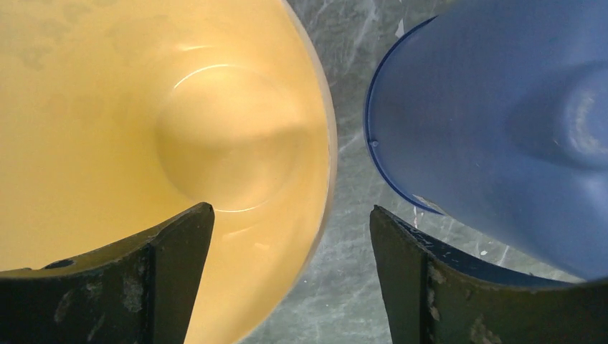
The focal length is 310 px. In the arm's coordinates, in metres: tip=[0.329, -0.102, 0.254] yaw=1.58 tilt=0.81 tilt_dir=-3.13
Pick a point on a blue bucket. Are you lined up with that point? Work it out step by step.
Blue bucket: at (486, 121)
Spot straight below the gripper: (300, 172)
Error right in the picture: about 0.104 m
Error up in the picture: about 0.045 m
Picture right, in the arm's axes = (cos(yaw), sin(yaw)) = (cos(1.58), sin(1.58)) = (-0.009, 1.000)
Picture up, in the arm's axes = (-sin(yaw), cos(yaw)) = (-1.000, -0.009)
Move = error right * picture right + error up * picture up = 0.104 * (-0.009, 1.000) + 0.045 * (-1.000, -0.009) = (-0.046, 0.104) m
Goal = tip + move = (0.329, -0.102) + (-0.046, 0.104) = (0.283, 0.002) m
Length of the move = sqrt((-0.046)^2 + 0.104^2) = 0.114 m
Lined up (within 0.02 m)? 0.114 >= 0.02, so no
